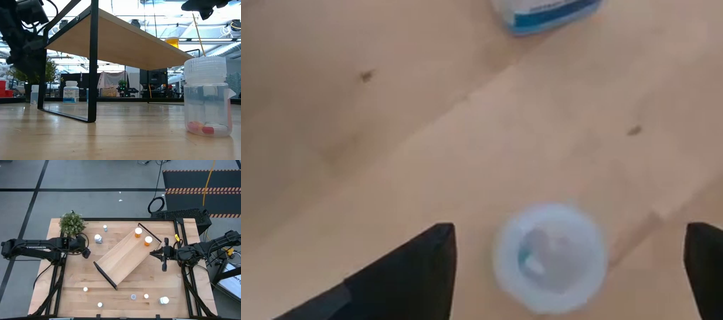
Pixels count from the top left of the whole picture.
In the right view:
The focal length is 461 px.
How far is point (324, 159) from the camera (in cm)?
18.9
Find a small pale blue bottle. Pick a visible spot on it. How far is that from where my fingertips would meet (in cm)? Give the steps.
Where the fingertips would meet: at (568, 246), depth: about 11.0 cm
Small pale blue bottle: at (550, 259), depth: about 18.8 cm
Ahead = object depth - fingertip depth = 18.8 - 11.0 = 7.8 cm
Right of the fingertips: about 0.0 cm
Down from the fingertips: about 1.9 cm
Straight-line distance = sqrt(ahead^2 + right^2 + down^2) = sqrt(7.8^2 + 0.0^2 + 1.9^2) = 8.0 cm
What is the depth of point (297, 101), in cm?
19.3
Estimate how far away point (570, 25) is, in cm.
20.8
